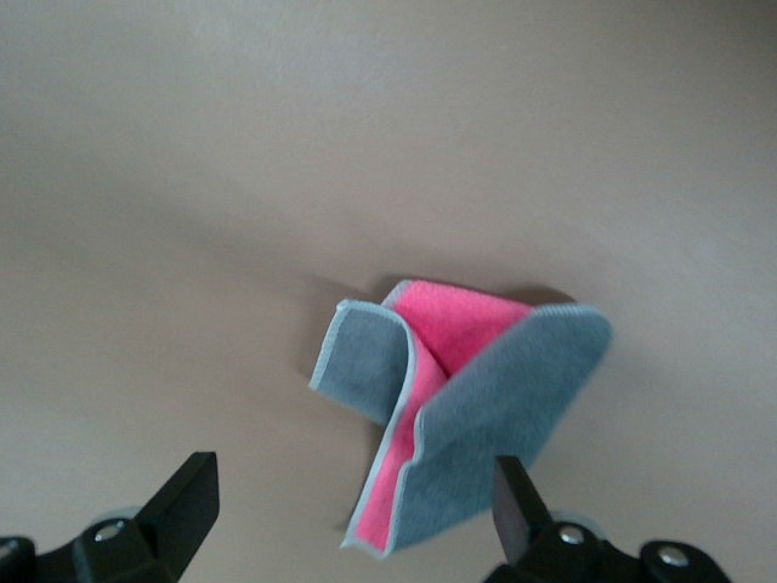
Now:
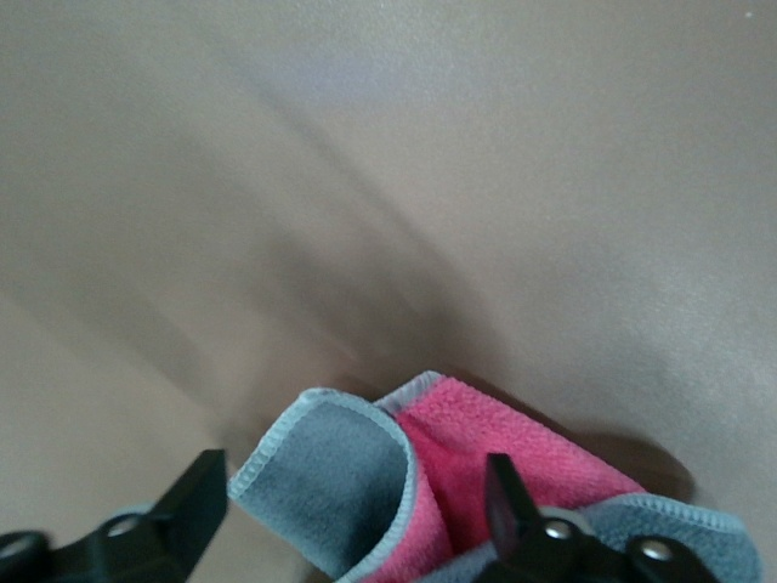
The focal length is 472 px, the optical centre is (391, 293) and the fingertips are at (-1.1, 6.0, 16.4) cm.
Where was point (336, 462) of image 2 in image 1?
[368, 348]
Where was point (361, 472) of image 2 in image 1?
[384, 350]
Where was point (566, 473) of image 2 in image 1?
[496, 313]
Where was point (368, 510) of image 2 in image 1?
[394, 373]
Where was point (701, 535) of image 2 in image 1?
[570, 319]
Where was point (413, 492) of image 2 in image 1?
[413, 347]
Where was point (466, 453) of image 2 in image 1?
[438, 318]
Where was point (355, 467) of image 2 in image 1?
[379, 348]
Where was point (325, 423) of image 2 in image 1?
[355, 324]
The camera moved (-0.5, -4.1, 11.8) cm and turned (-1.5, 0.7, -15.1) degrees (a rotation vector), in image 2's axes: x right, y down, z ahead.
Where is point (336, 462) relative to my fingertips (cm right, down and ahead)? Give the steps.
Match in image 1: (368, 348)
Lens distortion: small
Corrected for the turn = (368, 348) rotated by (1.5, -0.7, 15.1) degrees = (350, 327)
Shift in y = 327 − 462 = -135 px
Pixels from centre = 327 − 293 = 34 px
Depth = (focal length × move down − pixels from centre × move ahead) ÷ shift = (472 × (-4.1) − 34 × 11.8) ÷ (-135) = (-1935.2 − 401.2) ÷ (-135) = -2336.4 ÷ (-135) = 17.3 cm
Right of the camera = (x − centre x) × depth ÷ focal length = (336 − 391) × 17.3 ÷ 472 = -2.0 cm
Down from the camera = (y − centre y) × depth ÷ focal length = (462 − 293) × 17.3 ÷ 472 = 6.2 cm
From the fingertips = (right, down, depth) − fingertips = (-2.0, 6.2, 17.3) − (-1.1, 6.0, 16.4) = (-0.9, 0.2, 0.9) cm
Would the fingertips close on that exact spot? maybe
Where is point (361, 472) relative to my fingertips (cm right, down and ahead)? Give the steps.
Match in image 1: (384, 350)
Lens distortion: small
Corrected for the turn = (384, 350) rotated by (1.5, -0.7, 15.1) degrees = (365, 333)
Shift in y = 333 − 472 = -139 px
Pixels from centre = 333 − 293 = 40 px
Depth = (focal length × move down − pixels from centre × move ahead) ÷ shift = (472 × (-4.1) − 40 × 11.8) ÷ (-139) = (-1935.2 − 472) ÷ (-139) = -2407.2 ÷ (-139) = 17.3 cm
Right of the camera = (x − centre x) × depth ÷ focal length = (361 − 391) × 17.3 ÷ 472 = -1.1 cm
Down from the camera = (y − centre y) × depth ÷ focal length = (472 − 293) × 17.3 ÷ 472 = 6.6 cm
From the fingertips = (right, down, depth) − fingertips = (-1.1, 6.6, 17.3) − (-1.1, 6.0, 16.4) = (0.0, 0.6, 0.9) cm
Would the fingertips close on that exact spot? maybe
